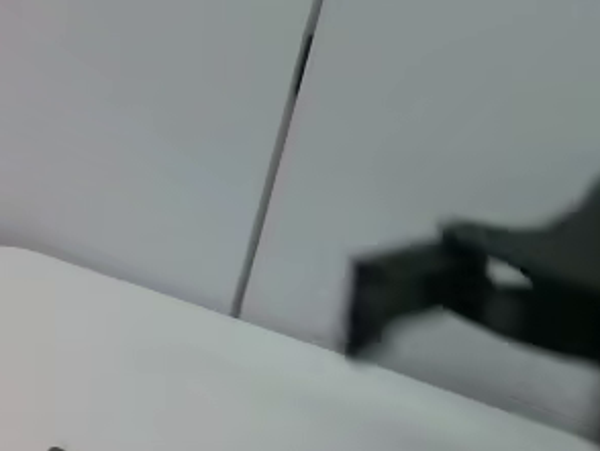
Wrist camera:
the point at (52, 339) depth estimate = 751 millimeters.
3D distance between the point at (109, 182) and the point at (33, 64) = 98 millimeters.
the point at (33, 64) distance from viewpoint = 881 millimeters.
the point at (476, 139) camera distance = 811 millimeters.
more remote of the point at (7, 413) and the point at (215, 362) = The point at (215, 362).
